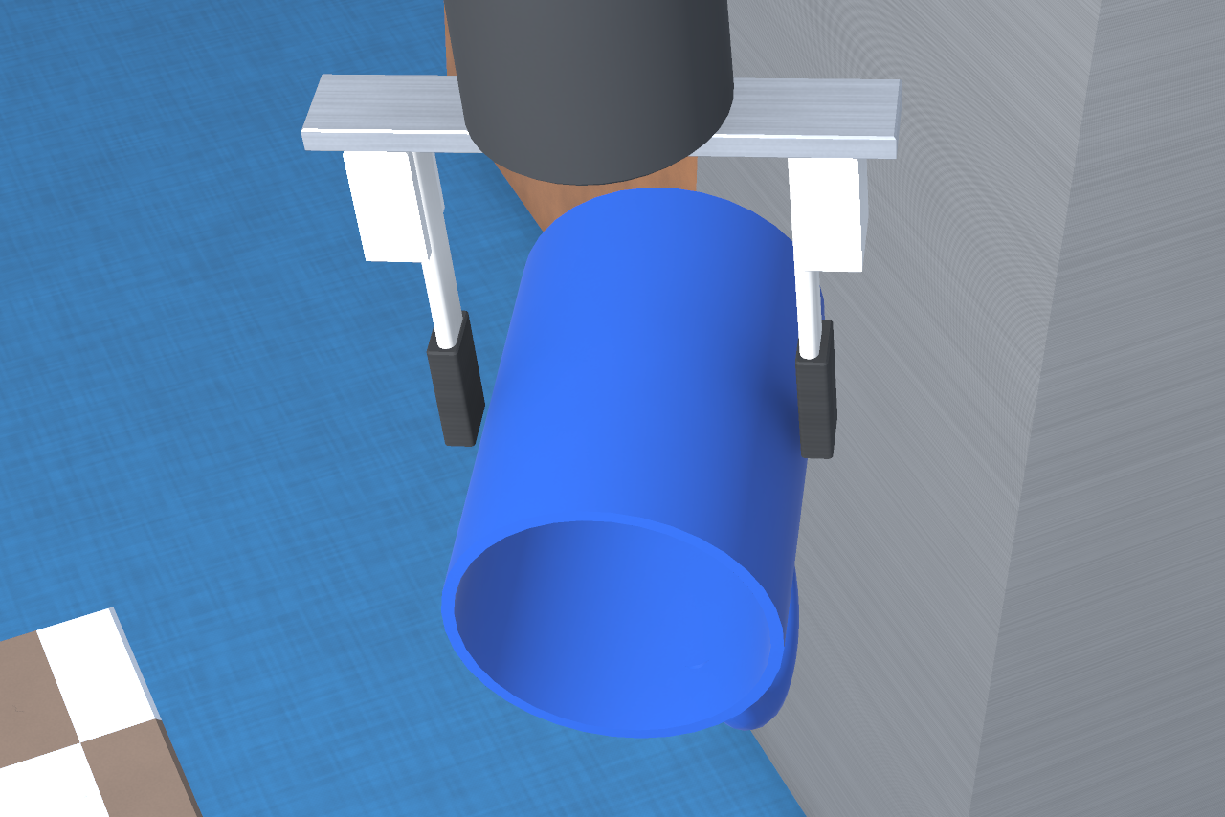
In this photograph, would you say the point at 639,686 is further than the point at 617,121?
Yes

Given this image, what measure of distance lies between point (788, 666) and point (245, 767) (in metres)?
1.20

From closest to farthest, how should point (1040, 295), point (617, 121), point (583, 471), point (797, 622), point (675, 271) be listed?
point (617, 121), point (583, 471), point (675, 271), point (797, 622), point (1040, 295)

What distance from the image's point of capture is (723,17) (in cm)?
51.0

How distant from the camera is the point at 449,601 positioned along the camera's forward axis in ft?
1.88

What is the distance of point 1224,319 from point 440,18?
1.33 m

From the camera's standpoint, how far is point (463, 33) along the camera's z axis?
1.649 ft

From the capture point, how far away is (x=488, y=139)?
1.700ft

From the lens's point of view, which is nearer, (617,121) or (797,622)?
(617,121)

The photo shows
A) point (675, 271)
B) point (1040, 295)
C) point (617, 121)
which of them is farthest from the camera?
point (1040, 295)

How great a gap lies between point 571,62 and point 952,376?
876mm

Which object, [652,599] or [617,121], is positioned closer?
[617,121]

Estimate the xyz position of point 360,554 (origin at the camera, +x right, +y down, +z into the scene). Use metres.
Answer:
(-0.194, 0.112, 1.934)

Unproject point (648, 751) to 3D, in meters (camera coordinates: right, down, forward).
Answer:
(0.025, 0.244, 1.791)

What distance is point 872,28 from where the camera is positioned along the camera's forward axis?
1.32 m

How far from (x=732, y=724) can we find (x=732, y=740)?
3.930ft

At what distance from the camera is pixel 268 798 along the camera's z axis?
5.764ft

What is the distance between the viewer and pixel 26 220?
7.345 feet

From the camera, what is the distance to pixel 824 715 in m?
1.66

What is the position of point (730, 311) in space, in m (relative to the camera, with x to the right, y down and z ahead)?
(0.028, -0.023, 0.595)

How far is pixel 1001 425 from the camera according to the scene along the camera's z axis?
1309 millimetres
